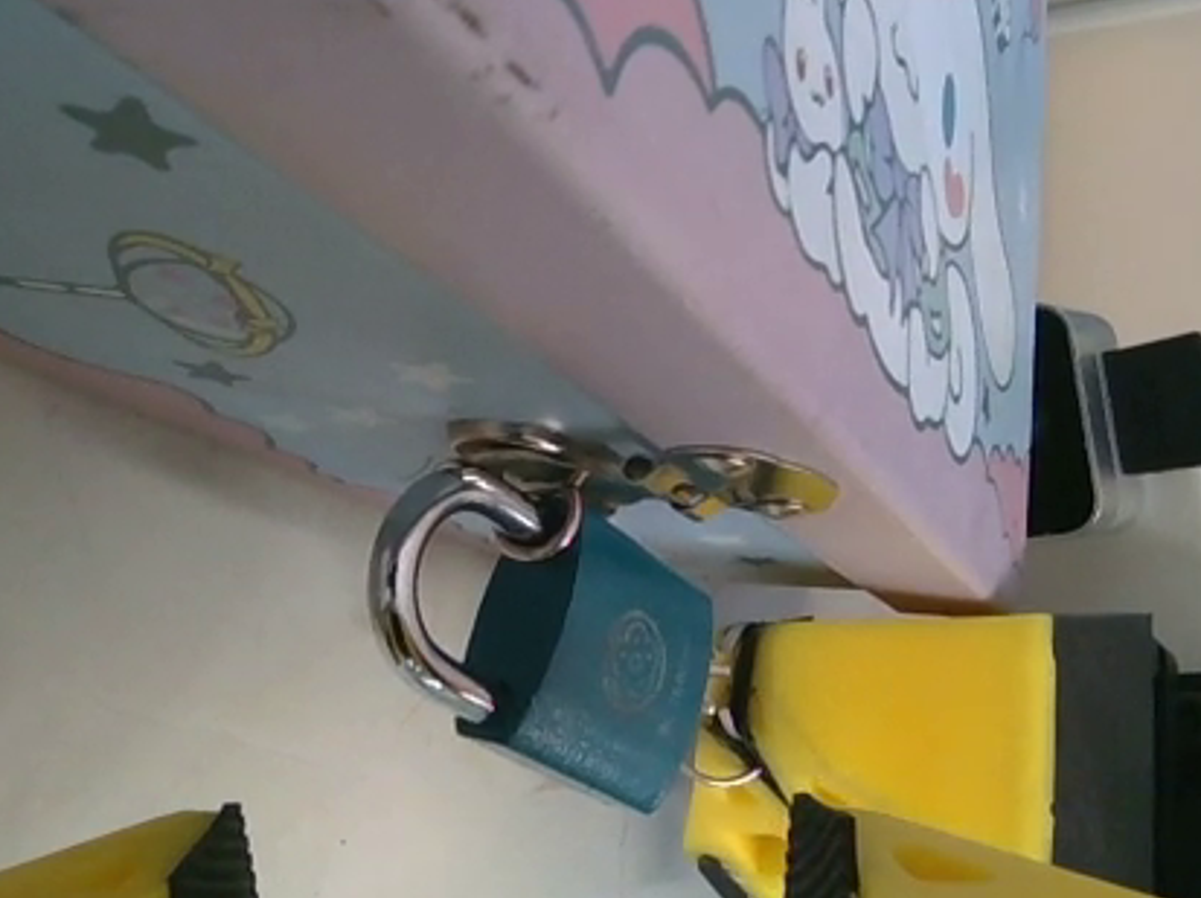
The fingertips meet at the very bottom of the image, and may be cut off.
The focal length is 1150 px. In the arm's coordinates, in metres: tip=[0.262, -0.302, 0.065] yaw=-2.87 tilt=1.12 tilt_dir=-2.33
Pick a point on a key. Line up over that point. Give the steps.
Key: at (728, 722)
Spot straight below the gripper: (106, 790)
Gap right in the picture ~ 0.051 m
Gap up in the picture ~ 0.003 m
Picture right, in the arm's axes = (cos(yaw), sin(yaw)) = (cos(-2.87), sin(-2.87)) = (-0.963, -0.268)
Picture up, in the arm's axes = (-sin(yaw), cos(yaw)) = (0.268, -0.963)
Move = gap right * picture right + gap up * picture up = 0.051 * (-0.963, -0.268) + 0.003 * (0.268, -0.963) = (-0.048, -0.017) m
Target = tip + move = (0.262, -0.302) + (-0.048, -0.017) = (0.214, -0.319) m
Distance to move = sqrt((-0.048)**2 + (-0.017)**2) = 0.051 m
Lined up before moving (within 0.02 m)? 0.051 >= 0.02, so no
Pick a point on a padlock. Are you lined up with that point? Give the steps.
Padlock: at (583, 658)
Spot straight below the gripper: (106, 790)
Gap right in the picture ~ 0.016 m
Gap up in the picture ~ 0.015 m
Picture right, in the arm's axes = (cos(yaw), sin(yaw)) = (cos(-2.87), sin(-2.87)) = (-0.963, -0.268)
Picture up, in the arm's axes = (-sin(yaw), cos(yaw)) = (0.268, -0.963)
Move = gap right * picture right + gap up * picture up = 0.016 * (-0.963, -0.268) + 0.015 * (0.268, -0.963) = (-0.011, -0.019) m
Target = tip + move = (0.262, -0.302) + (-0.011, -0.019) = (0.251, -0.321) m
Distance to move = sqrt((-0.011)**2 + (-0.019)**2) = 0.022 m
Lined up (within 0.02 m)? 0.022 >= 0.02, so no
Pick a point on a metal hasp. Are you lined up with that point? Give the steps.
Metal hasp: at (649, 472)
Spot straight below the gripper: (106, 790)
Gap right in the picture ~ 0.014 m
Gap up in the picture ~ 0.032 m
Picture right, in the arm's axes = (cos(yaw), sin(yaw)) = (cos(-2.87), sin(-2.87)) = (-0.963, -0.268)
Picture up, in the arm's axes = (-sin(yaw), cos(yaw)) = (0.268, -0.963)
Move = gap right * picture right + gap up * picture up = 0.014 * (-0.963, -0.268) + 0.032 * (0.268, -0.963) = (-0.005, -0.035) m
Target = tip + move = (0.262, -0.302) + (-0.005, -0.035) = (0.257, -0.337) m
Distance to move = sqrt((-0.005)**2 + (-0.035)**2) = 0.035 m
Lined up (within 0.02 m)? 0.035 >= 0.02, so no
